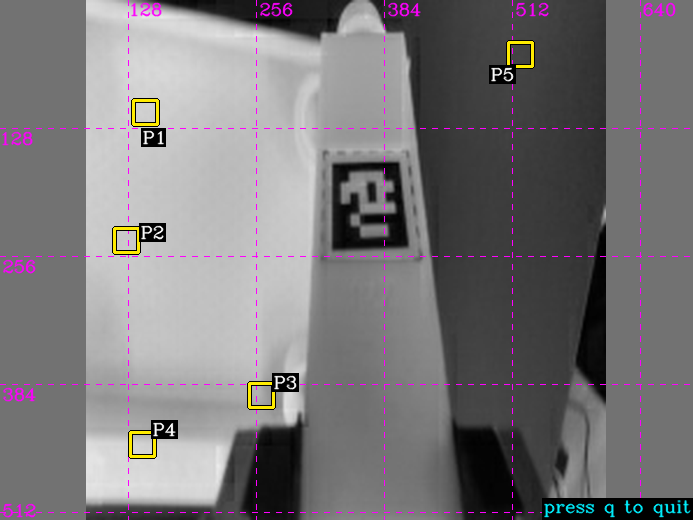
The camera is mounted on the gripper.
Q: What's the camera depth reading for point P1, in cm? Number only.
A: 21.4
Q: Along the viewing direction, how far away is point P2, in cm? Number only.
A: 22.6
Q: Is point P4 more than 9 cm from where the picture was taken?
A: yes
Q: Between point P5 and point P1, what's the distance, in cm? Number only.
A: 23.3
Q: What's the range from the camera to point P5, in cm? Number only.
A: 23.9
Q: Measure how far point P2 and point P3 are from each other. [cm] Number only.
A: 10.2
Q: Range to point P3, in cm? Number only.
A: 25.9
